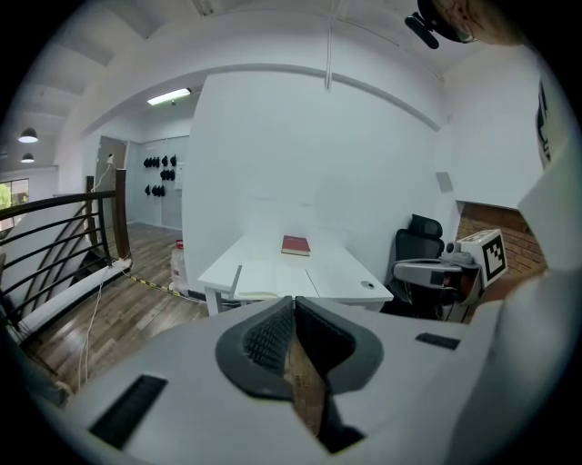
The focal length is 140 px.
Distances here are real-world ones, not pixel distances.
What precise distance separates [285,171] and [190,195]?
0.75 metres

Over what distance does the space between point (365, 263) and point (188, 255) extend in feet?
5.00

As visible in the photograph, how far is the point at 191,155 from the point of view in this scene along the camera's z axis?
2.720 feet

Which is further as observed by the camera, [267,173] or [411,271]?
[267,173]

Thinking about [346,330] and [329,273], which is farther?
[329,273]

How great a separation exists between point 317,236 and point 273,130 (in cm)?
82.5

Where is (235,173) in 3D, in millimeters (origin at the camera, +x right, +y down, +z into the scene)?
(-381, -411, 881)

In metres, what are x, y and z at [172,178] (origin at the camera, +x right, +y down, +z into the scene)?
(-2.728, -1.231, 2.476)

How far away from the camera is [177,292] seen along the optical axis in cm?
110.0

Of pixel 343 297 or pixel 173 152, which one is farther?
pixel 173 152

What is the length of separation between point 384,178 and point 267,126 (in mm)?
942

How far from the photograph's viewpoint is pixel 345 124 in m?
0.81

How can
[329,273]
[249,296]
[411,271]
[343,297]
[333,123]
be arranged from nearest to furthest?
[411,271] → [249,296] → [343,297] → [329,273] → [333,123]

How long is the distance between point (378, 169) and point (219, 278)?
121.7 centimetres

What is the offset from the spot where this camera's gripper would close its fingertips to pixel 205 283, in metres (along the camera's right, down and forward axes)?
(-0.311, 0.133, 0.315)

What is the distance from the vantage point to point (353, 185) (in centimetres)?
92.0

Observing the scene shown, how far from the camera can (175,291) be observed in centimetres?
109.9

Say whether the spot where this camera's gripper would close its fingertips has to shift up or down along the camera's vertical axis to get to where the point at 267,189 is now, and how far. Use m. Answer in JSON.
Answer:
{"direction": "up", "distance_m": 0.346}

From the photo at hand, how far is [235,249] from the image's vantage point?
73.1 centimetres

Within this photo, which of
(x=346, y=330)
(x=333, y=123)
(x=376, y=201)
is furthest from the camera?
(x=376, y=201)

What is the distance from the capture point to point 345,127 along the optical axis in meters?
0.81

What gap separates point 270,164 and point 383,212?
3.061 feet

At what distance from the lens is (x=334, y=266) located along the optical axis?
706 mm

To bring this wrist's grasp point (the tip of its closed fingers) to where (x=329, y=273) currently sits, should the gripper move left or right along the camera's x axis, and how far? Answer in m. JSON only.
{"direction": "right", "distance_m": 0.177}

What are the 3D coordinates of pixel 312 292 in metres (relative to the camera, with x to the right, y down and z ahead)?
(0.080, 0.224, 0.472)

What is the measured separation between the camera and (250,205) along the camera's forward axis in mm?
940

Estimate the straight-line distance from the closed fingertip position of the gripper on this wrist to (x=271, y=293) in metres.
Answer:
0.35
